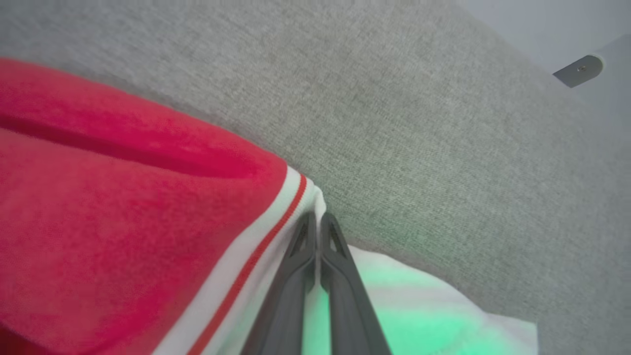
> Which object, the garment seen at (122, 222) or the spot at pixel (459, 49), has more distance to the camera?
spot at pixel (459, 49)
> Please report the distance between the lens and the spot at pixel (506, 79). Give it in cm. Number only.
14
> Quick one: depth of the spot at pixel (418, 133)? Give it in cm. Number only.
12
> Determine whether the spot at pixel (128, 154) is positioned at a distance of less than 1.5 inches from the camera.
no
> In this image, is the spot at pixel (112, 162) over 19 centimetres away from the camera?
no
